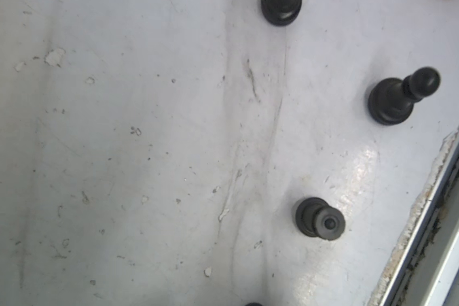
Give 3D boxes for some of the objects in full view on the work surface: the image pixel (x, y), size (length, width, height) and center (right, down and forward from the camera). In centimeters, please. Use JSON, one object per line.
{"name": "black chess piece", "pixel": [314, 217], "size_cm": [1.5, 1.2, 2.5], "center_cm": [3.7, 2.6, 11.1]}
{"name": "black chess piece", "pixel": [392, 101], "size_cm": [1.9, 1.4, 2.7], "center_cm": [7.3, -2.2, 11.5]}

